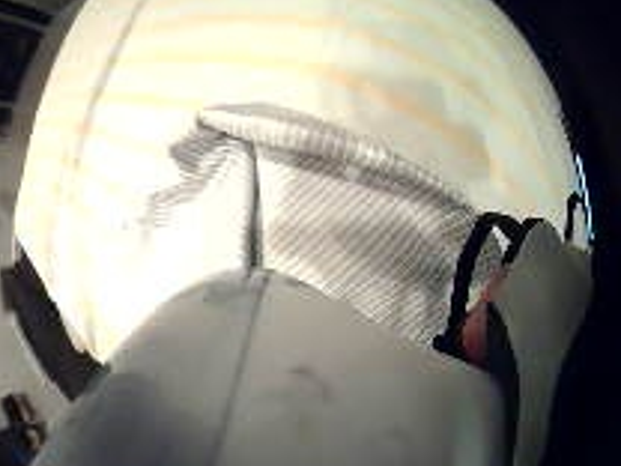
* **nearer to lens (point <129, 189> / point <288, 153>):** Point <288, 153>.
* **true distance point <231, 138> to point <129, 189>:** 15 centimetres.
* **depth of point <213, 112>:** 15 centimetres.
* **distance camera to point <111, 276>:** 21 centimetres.
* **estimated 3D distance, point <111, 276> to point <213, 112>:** 24 centimetres.
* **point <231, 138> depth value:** 17 centimetres.
